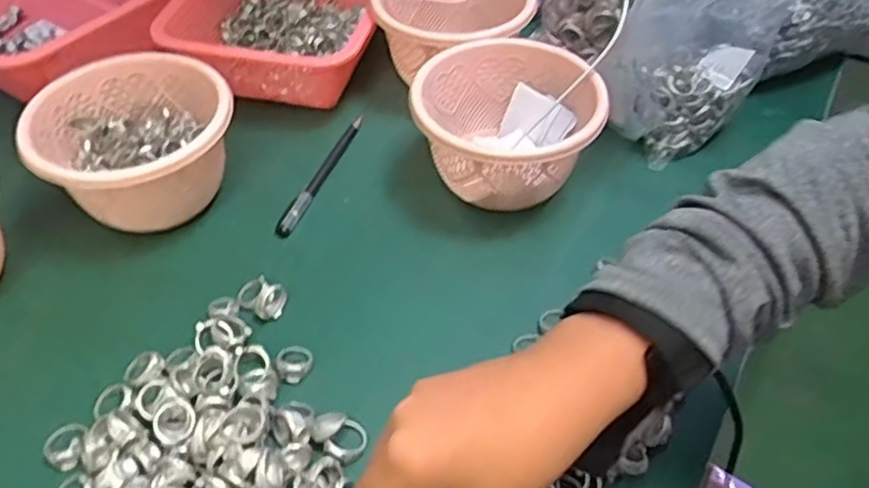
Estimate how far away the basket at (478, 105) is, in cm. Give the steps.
Edge pixels: (408, 107), (609, 107)
Real size ≈ 16.3 cm
Size in pixels = 609 - 408 = 201 px
Focal length ≈ 670 px
Depth = focal length × real size / size in pixels = 670 × 16.3 / 201 = 54.3 cm
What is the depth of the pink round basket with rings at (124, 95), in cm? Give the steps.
Edge pixels: (15, 142), (224, 142)
Real size ≈ 16.6 cm
Size in pixels = 224 - 15 = 209 px
Depth = focal length × real size / size in pixels = 670 × 16.6 / 209 = 53.2 cm
